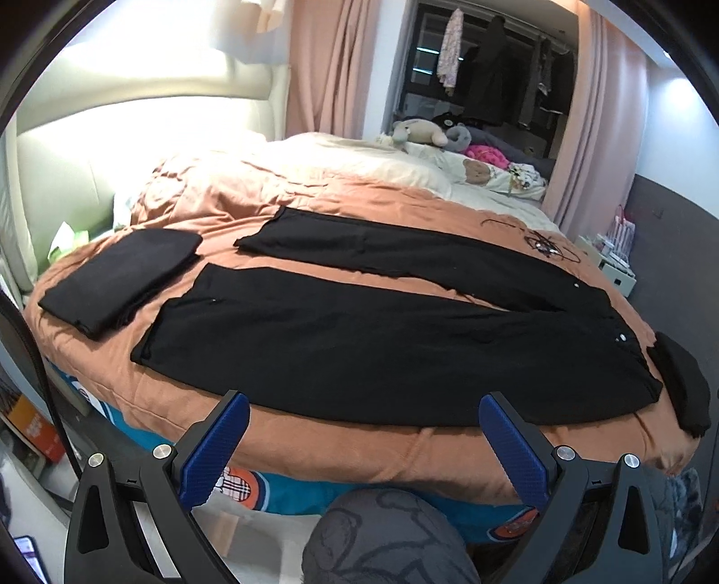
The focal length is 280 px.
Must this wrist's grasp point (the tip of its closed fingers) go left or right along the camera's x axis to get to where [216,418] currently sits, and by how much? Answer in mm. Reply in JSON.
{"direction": "left", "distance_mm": 52}

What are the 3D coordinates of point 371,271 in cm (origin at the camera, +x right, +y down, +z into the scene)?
(1.9, -7.0, 50.3)

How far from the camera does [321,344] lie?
1.092 ft

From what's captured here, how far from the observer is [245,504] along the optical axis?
1.054ft

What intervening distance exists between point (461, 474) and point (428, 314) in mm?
237

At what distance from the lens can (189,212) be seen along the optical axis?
52.9 cm

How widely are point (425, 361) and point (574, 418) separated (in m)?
0.228

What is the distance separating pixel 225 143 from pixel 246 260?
1.837ft

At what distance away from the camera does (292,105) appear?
137.0cm

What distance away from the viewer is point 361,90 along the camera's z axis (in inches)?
49.58

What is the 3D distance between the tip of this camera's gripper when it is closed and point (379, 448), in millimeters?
147

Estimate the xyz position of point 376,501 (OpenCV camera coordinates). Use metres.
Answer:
(0.015, 0.182, 0.217)

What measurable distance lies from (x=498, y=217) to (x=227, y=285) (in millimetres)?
976

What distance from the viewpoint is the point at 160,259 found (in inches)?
15.36

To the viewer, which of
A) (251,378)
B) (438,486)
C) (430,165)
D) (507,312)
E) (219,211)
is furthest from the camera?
(430,165)

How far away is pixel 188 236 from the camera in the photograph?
44.1cm

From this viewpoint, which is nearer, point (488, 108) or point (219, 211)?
point (219, 211)

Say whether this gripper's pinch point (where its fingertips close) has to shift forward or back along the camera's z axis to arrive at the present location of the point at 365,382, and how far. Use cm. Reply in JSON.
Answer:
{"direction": "forward", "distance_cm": 16.0}

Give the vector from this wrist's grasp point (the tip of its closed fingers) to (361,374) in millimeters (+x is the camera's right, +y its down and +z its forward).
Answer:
(0, 37, 170)

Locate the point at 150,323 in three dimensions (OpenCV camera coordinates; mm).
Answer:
(-300, 19, 309)

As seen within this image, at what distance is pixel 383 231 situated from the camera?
2.143 feet

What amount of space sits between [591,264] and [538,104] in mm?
1547

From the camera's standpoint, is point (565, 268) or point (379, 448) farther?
point (565, 268)

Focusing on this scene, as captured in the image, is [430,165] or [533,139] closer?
[430,165]

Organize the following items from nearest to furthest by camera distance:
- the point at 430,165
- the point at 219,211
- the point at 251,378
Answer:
the point at 251,378 < the point at 219,211 < the point at 430,165

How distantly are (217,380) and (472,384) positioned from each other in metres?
0.290

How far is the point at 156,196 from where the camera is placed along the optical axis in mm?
507
